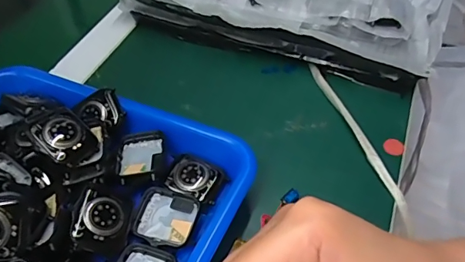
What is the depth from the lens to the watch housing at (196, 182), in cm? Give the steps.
Edges: (171, 167), (219, 190)
Physical span across the line of sight ≈ 3.8 cm
Span in pixels = √((219 - 171)² + (190 - 167)²) = 53 px
Focal length ≈ 440 px
Depth = focal length · physical span / span in pixels = 440 · 3.8 / 53 = 31.5 cm
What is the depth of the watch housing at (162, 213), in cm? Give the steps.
Edges: (175, 192), (155, 245)
Physical span across the line of sight ≈ 3.8 cm
Span in pixels = √((175 - 155)² + (245 - 192)²) = 57 px
Depth = focal length · physical span / span in pixels = 440 · 3.8 / 57 = 29.3 cm
